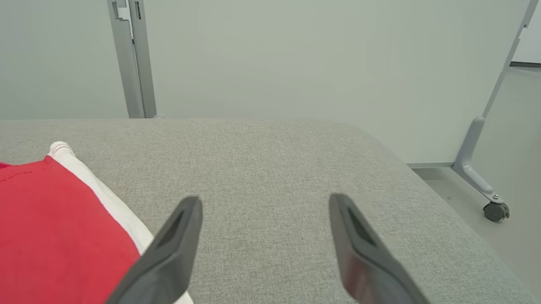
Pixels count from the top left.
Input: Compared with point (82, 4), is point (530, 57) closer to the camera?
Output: no
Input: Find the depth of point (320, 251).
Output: Roughly 25.2 cm from the viewpoint.
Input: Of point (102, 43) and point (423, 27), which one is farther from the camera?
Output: I'd go with point (423, 27).
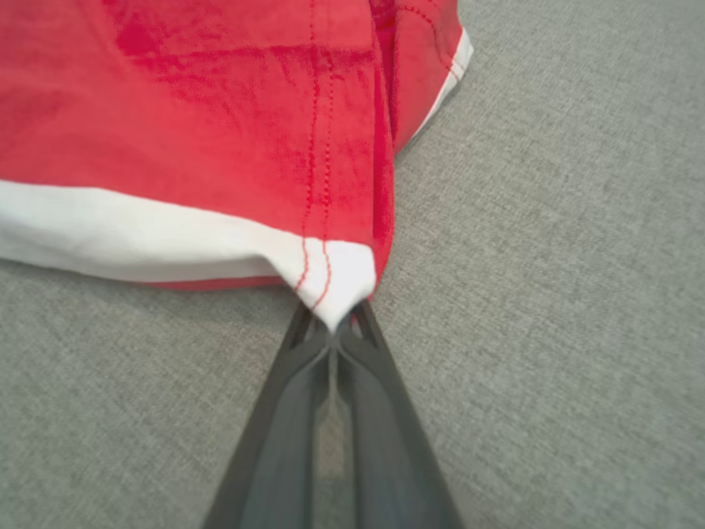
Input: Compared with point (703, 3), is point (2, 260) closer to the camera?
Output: yes
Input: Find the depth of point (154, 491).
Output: Roughly 8.7 cm from the viewpoint.
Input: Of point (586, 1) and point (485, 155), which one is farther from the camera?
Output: I'd go with point (586, 1).
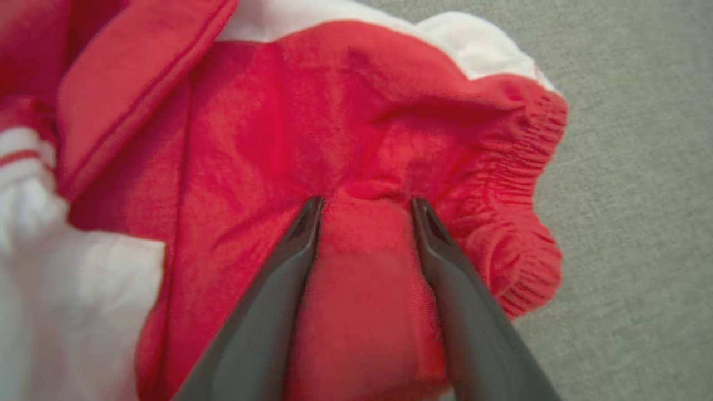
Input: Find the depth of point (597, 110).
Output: Roughly 9.6 cm from the viewpoint.
